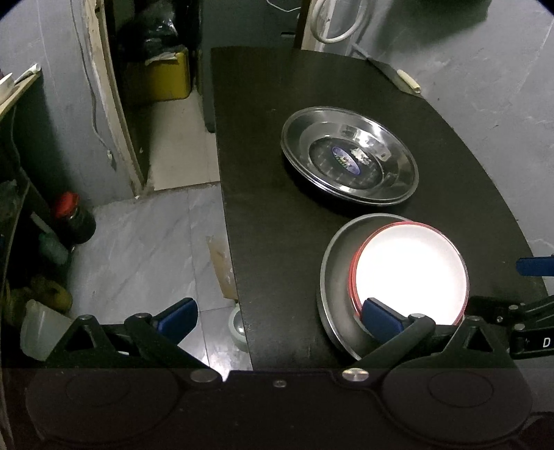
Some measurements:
Hey, which is nearer the camera, point [178, 215] or point [109, 147]? Point [109, 147] is in front.
Less than 30 cm between the lens and point [302, 44]? Nope
From the camera, how far is point [171, 129]? Answer in cm. The camera is 139.8 cm from point [171, 129].
